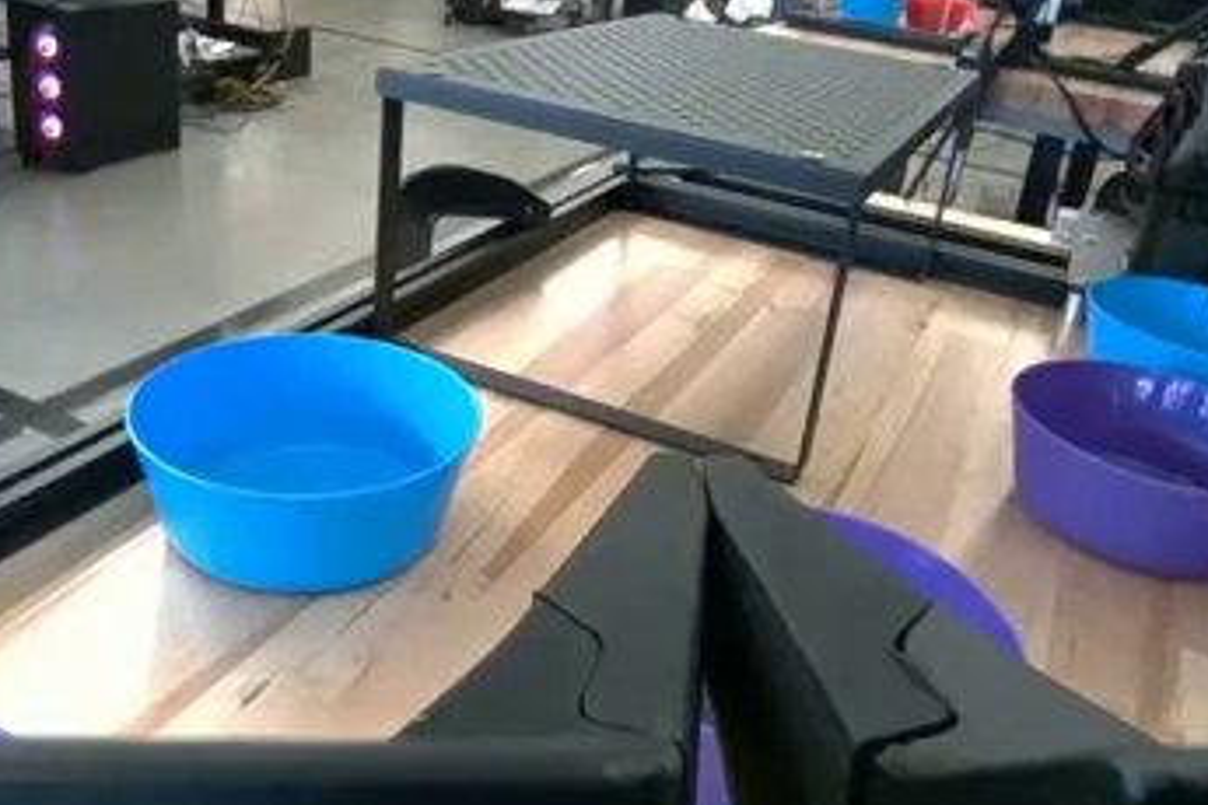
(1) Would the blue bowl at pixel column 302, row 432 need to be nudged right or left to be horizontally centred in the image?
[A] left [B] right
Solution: B
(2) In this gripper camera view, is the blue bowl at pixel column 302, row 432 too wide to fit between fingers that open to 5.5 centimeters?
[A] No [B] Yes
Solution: B
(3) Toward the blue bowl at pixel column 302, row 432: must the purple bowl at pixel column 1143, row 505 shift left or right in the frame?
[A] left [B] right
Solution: A
